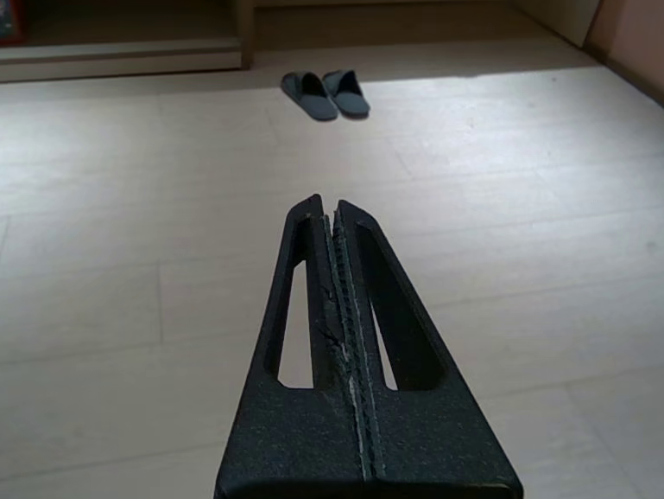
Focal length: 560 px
- Tell me the distance from the viewpoint to the point at [442, 287].
- 41.9 inches.
- Tell me the distance from the viewpoint to the point at [594, 361].
- 37.9 inches.
- Tell me the distance from the viewpoint to the point at [529, 259].
- 45.1 inches.
- Tell me the distance from the viewpoint to the point at [124, 74].
- 63.1 inches.
- Tell me the distance from the viewpoint to the point at [212, 108].
- 59.3 inches.
- Tell me the distance from the viewpoint to the point at [203, 212].
- 45.8 inches.
- The point at [173, 282]: more than 20 inches from the lens or not? True or false?
- True.
